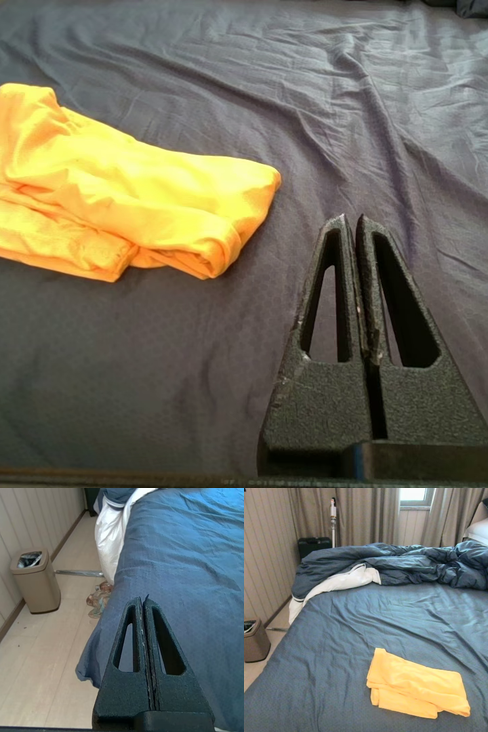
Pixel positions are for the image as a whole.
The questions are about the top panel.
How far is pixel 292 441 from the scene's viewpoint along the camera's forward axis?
0.072 metres

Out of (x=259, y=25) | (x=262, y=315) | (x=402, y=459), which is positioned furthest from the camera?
(x=259, y=25)

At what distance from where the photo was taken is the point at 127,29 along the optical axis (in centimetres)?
73.4

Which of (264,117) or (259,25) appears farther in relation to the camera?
(259,25)

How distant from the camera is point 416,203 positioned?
366mm

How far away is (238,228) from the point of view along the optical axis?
1.077 feet

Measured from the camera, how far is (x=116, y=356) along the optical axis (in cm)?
32.3

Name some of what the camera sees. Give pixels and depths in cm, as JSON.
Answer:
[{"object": "garment", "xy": [95, 190], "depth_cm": 36.5}]

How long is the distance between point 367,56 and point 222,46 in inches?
8.81

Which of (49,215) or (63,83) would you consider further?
(63,83)

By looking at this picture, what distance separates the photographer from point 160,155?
0.414 meters

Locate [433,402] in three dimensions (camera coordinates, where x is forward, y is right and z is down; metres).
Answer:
(0.073, 0.033, 0.028)

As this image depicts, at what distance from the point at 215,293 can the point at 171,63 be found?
425 mm

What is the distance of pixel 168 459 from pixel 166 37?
24.47 inches

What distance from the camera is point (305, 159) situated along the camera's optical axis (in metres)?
0.450

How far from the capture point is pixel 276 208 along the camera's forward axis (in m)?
0.385

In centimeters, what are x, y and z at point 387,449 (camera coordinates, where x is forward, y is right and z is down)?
(6.4, 2.2, 3.2)

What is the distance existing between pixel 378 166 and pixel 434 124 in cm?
12.6
